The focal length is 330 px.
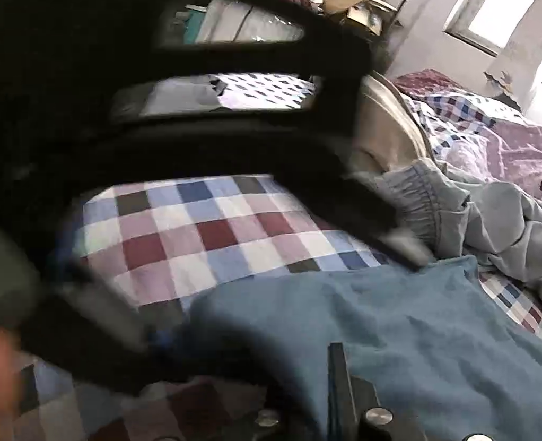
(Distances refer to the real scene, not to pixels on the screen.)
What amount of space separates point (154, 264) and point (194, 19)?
4.962 ft

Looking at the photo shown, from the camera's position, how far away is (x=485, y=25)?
1094 mm

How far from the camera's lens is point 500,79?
0.910m

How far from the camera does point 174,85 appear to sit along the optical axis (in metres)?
0.368

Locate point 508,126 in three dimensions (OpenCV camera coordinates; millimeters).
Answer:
(633, -291, 702)

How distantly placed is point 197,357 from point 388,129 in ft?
1.066

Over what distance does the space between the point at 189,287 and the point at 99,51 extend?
143 millimetres

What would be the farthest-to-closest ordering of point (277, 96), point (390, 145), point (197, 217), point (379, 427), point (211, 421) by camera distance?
point (277, 96), point (390, 145), point (197, 217), point (211, 421), point (379, 427)

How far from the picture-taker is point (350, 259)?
0.242 metres

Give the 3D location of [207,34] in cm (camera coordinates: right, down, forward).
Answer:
(-28.3, -76.8, 117.4)

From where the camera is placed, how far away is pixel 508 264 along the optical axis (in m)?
0.370

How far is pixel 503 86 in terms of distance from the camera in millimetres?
916

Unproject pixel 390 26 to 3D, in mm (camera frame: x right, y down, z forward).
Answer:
(529, -972, 1322)

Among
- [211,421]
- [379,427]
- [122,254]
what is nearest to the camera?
[379,427]

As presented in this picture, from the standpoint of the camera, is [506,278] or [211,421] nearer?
[211,421]

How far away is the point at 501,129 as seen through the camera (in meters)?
0.710

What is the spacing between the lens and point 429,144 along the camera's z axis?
1.427 feet

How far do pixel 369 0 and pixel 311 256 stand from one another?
56.30 inches

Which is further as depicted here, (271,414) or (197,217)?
(197,217)

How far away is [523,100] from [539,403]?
123.5cm

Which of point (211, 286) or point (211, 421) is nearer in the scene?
point (211, 421)

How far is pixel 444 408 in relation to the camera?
5.12 inches

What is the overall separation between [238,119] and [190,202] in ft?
0.546
